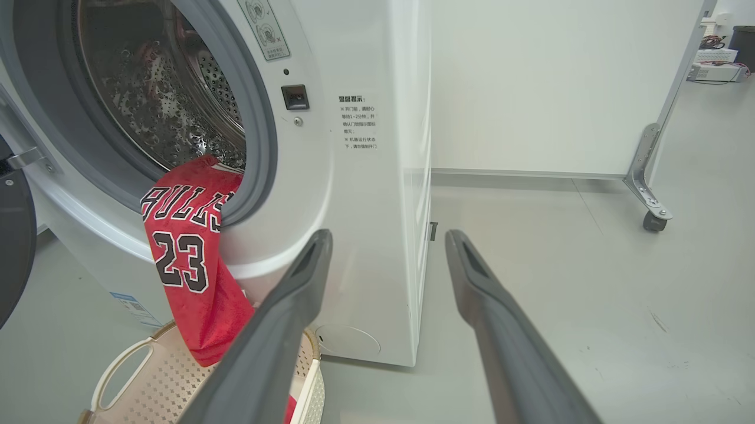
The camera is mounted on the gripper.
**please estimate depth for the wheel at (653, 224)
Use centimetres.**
71.0 cm

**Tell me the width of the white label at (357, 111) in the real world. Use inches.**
1.3 in

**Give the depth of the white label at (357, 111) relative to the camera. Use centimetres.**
23.8 cm

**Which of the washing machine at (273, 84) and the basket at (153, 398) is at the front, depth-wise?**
the washing machine

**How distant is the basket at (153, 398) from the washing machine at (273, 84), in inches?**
19.7 in

